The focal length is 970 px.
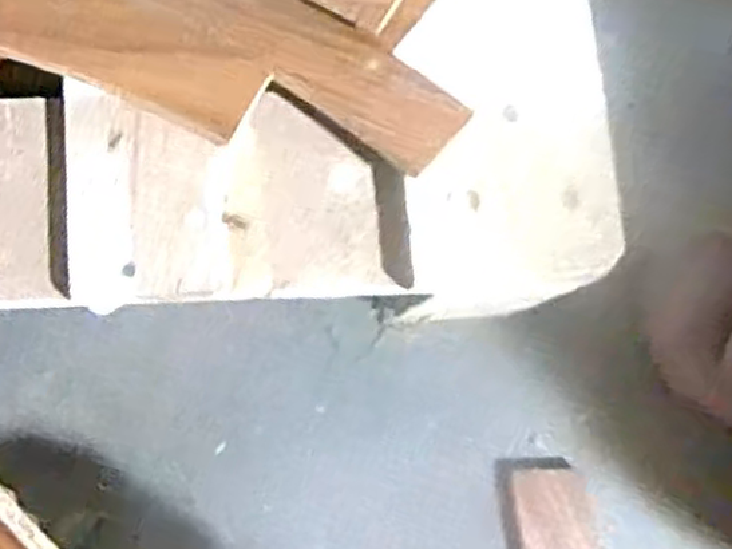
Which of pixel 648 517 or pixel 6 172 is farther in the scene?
pixel 648 517

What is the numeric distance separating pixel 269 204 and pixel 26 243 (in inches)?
5.09

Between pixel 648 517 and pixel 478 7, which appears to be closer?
pixel 478 7

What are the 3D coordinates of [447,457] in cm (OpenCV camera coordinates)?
(4.8, 11.4, 62.7)

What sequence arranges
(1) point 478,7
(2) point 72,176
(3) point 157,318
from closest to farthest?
(2) point 72,176 → (1) point 478,7 → (3) point 157,318

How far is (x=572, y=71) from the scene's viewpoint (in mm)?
545

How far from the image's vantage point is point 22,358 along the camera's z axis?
571mm

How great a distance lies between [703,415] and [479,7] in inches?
11.40

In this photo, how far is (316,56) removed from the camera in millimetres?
503

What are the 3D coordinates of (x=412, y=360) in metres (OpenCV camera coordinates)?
(0.027, 0.054, 0.629)

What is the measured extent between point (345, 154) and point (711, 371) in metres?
0.27

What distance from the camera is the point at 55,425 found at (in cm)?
57.3

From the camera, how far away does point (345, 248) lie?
0.52m

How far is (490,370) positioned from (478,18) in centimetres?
22.2

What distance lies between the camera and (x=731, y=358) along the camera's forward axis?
25.14 inches

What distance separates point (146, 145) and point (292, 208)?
0.273 feet

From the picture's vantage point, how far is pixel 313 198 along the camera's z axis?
0.52 metres

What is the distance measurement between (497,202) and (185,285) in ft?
0.54

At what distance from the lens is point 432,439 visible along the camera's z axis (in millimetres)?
628

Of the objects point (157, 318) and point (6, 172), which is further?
point (157, 318)

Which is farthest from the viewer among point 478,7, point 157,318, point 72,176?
point 157,318

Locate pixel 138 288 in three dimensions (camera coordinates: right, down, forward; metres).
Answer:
(-0.113, 0.007, 0.472)

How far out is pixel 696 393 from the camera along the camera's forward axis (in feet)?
2.10
